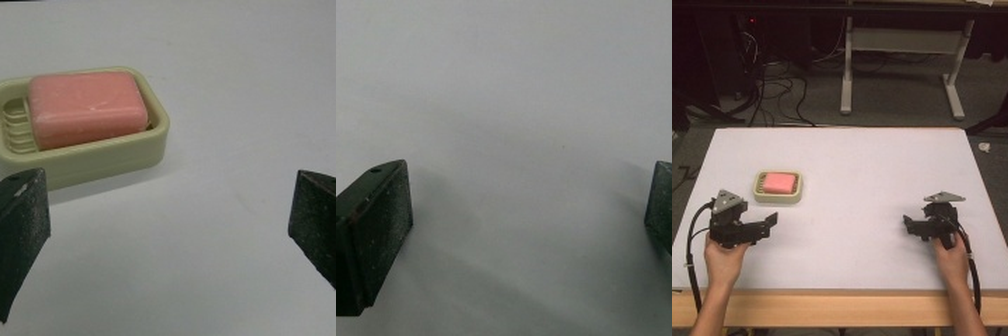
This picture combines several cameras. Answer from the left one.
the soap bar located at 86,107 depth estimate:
20.0 cm
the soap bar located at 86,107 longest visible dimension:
7.5 cm
